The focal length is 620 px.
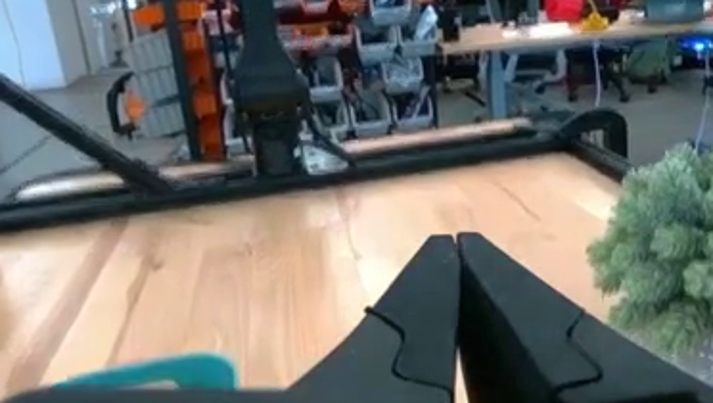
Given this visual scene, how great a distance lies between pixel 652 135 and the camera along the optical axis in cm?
320.4

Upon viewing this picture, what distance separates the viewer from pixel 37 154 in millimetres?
3391

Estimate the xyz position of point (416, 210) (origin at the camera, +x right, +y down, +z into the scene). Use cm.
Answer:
(6.3, 0.8, 64.4)

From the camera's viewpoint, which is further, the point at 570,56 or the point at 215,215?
the point at 570,56

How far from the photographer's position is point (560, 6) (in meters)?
2.559

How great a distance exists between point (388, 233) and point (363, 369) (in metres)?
0.540

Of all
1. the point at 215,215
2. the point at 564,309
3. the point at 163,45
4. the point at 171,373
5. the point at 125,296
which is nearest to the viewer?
the point at 564,309

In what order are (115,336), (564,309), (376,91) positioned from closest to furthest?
(564,309), (115,336), (376,91)

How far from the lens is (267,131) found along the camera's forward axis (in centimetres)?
73.5

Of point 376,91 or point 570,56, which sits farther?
point 570,56

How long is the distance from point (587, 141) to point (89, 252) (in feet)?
1.875

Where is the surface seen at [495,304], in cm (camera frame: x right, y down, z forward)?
(1.7, 1.3, 7.7)

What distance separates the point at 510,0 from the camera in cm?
358.5

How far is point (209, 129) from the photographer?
2574 mm

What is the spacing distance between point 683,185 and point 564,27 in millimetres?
2362

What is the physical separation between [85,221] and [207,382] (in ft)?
1.472

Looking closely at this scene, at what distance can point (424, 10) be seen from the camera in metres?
2.184

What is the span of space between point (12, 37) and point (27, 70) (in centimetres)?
24.1

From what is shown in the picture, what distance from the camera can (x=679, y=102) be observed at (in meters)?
3.716

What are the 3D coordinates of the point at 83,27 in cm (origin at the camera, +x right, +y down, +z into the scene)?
(-201.4, -128.9, 460.6)

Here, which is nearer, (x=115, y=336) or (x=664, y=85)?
(x=115, y=336)

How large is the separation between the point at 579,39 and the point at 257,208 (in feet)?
6.487

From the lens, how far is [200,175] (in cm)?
76.5
